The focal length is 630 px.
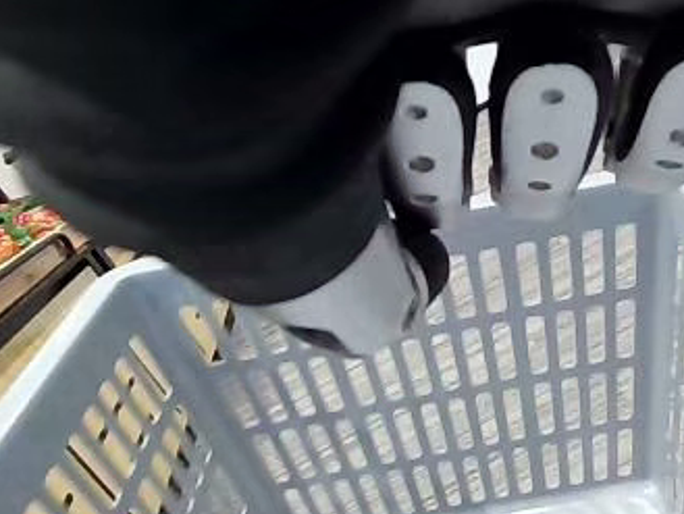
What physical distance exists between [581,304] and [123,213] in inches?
10.33

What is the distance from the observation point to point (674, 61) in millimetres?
68

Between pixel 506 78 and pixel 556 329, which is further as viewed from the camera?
pixel 556 329

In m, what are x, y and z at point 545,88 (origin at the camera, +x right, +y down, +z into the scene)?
(0.025, -0.021, 0.073)

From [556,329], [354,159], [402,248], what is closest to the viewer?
[354,159]

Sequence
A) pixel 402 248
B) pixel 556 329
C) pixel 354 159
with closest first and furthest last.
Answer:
pixel 354 159, pixel 402 248, pixel 556 329

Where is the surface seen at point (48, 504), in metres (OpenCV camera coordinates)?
(-0.097, 0.083, 0.228)

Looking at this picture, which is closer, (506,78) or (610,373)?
(506,78)

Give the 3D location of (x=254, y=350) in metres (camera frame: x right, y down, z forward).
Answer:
(-0.042, 0.046, 0.323)

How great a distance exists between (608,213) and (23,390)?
241mm

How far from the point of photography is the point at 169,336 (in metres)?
0.319

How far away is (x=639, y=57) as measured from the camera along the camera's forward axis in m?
0.074

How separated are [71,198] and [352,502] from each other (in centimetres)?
34.4

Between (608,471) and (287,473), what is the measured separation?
18.1 cm

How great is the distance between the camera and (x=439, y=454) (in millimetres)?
348

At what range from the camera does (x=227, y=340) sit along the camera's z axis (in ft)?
1.053

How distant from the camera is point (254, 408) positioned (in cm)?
34.5

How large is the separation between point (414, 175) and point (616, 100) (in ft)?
0.102

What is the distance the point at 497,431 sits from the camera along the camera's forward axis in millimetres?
334

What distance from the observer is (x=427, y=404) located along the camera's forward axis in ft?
1.114

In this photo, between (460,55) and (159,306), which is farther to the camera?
(159,306)

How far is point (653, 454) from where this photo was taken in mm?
323

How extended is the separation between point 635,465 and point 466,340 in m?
0.121
